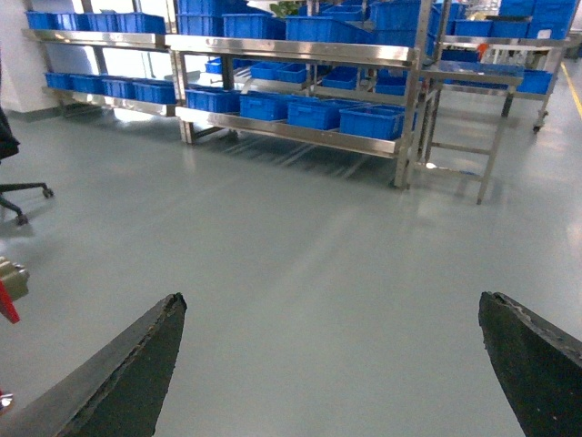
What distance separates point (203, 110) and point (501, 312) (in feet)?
9.954

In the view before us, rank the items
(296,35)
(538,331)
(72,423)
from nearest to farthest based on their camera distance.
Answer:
(72,423), (538,331), (296,35)

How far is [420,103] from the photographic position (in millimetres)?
2230

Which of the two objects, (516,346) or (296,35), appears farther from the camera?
(296,35)

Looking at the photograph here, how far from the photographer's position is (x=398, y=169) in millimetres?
2448

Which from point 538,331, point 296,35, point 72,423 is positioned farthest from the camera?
point 296,35

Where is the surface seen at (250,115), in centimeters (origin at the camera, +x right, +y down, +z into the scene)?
(-35.0, -84.4, 276.5)

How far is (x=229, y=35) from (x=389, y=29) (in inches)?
43.70

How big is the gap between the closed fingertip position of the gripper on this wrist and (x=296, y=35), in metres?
2.547

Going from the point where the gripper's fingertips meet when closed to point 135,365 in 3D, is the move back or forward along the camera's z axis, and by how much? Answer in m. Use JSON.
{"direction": "back", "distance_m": 0.027}

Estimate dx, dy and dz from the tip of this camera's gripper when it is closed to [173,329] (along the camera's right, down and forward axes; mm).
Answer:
(-40, 3, -10)

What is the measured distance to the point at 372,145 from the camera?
232.5cm

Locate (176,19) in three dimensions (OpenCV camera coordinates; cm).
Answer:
(-92.4, -159.9, 280.5)

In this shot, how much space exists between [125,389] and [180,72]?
322.6 centimetres

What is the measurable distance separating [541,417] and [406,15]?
2739 millimetres

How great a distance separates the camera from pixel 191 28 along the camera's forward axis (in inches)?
107.76

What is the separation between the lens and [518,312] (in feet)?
0.287

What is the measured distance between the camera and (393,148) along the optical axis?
227.4 cm

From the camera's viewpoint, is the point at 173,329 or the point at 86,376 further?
the point at 173,329

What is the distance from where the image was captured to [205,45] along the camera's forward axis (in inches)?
105.10

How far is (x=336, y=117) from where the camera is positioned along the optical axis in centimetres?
258.4

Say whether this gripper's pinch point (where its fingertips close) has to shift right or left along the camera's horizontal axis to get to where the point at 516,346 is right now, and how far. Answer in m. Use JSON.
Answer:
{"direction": "right", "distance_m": 0.043}

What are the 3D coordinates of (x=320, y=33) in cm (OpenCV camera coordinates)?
(14.7, -119.0, 223.7)

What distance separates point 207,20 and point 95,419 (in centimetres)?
305.1

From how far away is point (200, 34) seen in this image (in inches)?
106.97

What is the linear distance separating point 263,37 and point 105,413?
2.740m
